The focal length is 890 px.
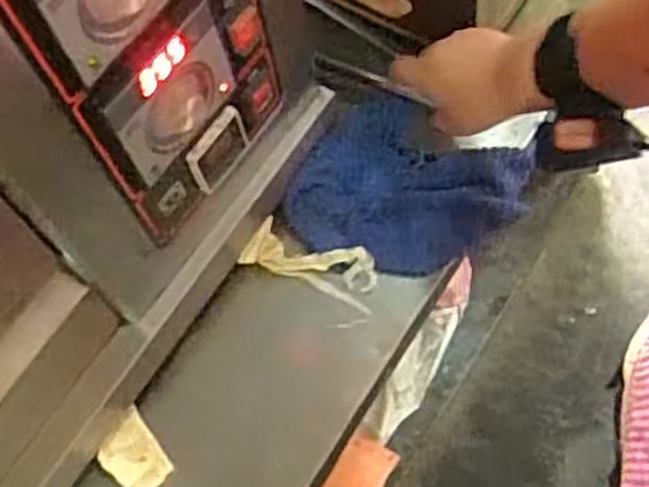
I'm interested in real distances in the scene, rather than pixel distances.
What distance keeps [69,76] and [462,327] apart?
86.8 cm

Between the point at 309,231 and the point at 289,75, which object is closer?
the point at 309,231

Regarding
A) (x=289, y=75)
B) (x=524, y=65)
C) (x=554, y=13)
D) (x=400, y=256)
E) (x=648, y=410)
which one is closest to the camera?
(x=648, y=410)

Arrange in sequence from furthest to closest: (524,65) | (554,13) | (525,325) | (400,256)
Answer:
(525,325) > (554,13) > (400,256) > (524,65)

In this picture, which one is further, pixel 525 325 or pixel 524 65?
pixel 525 325

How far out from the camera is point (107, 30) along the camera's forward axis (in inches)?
17.71

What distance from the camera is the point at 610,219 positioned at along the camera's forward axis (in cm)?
147.8

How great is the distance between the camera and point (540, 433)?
4.455 feet

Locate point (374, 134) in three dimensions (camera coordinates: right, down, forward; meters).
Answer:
(0.044, -0.096, 0.779)

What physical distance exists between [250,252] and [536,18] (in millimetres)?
359

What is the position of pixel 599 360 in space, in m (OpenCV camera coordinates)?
(0.446, 0.189, 1.425)

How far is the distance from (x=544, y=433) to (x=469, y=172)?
0.736 m

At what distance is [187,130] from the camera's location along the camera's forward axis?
0.551m

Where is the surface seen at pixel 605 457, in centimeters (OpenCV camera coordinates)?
(42.5, 32.4, 133.2)

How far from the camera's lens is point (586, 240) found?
1.477 meters

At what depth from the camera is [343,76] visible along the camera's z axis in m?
0.817

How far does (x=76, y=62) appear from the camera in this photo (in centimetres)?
44.8

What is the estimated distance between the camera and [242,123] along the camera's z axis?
641 mm

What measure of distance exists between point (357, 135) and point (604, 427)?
78.4 centimetres

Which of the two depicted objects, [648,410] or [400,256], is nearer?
[648,410]

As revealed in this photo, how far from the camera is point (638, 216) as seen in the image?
1482 mm

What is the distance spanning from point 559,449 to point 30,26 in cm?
113.6

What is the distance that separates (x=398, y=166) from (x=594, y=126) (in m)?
0.211
